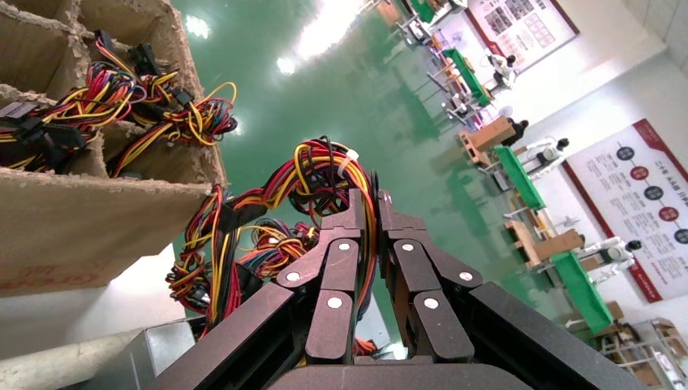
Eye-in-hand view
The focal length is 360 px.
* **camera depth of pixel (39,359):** 239 millimetres
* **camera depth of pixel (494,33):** 6495 millimetres
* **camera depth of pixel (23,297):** 417 millimetres
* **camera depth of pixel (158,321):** 516 millimetres
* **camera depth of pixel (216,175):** 361 millimetres
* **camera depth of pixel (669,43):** 5063 millimetres
